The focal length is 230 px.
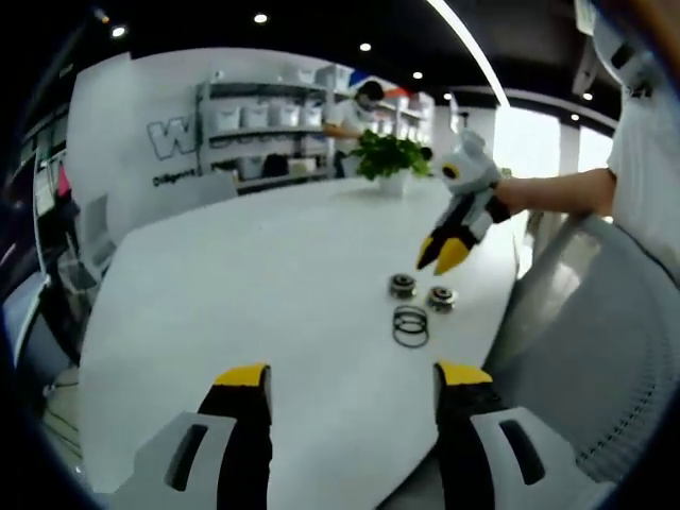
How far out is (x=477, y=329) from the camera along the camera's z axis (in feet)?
0.82

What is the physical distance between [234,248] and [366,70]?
3956mm

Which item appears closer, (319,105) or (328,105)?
(328,105)

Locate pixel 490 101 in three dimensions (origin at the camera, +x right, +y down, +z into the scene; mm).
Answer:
(3221, -3591, 3339)

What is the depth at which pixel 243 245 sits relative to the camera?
490mm

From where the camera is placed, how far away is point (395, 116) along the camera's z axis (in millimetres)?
3152

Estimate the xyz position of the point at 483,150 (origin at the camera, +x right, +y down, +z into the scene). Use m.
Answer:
(0.181, -0.146, 0.232)

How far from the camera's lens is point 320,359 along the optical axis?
223 millimetres

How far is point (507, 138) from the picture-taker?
3421 mm

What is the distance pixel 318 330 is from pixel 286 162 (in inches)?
92.50

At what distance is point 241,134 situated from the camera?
1799mm

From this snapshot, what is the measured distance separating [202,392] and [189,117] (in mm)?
2736

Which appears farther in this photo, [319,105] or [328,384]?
[319,105]

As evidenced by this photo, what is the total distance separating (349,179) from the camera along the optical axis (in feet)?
4.99

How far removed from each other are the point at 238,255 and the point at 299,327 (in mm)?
266

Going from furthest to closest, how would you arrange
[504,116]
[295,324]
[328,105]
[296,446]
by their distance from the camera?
[504,116], [328,105], [295,324], [296,446]

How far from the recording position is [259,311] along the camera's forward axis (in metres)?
0.29

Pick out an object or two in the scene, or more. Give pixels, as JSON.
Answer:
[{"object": "rings", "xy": [410, 324]}]
